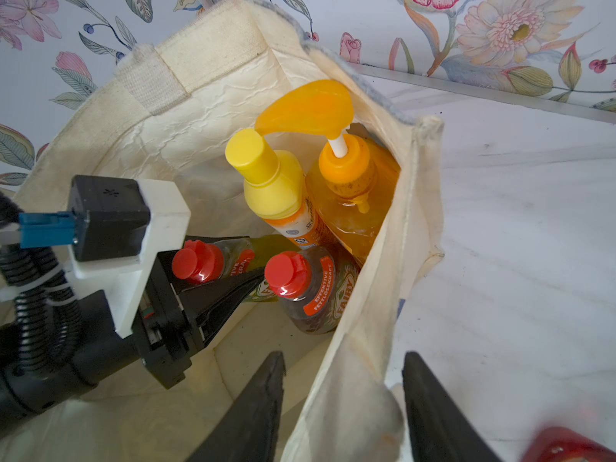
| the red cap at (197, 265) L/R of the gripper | left |
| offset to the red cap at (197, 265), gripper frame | 11.0 cm left, 2.7 cm down and 9.7 cm forward |
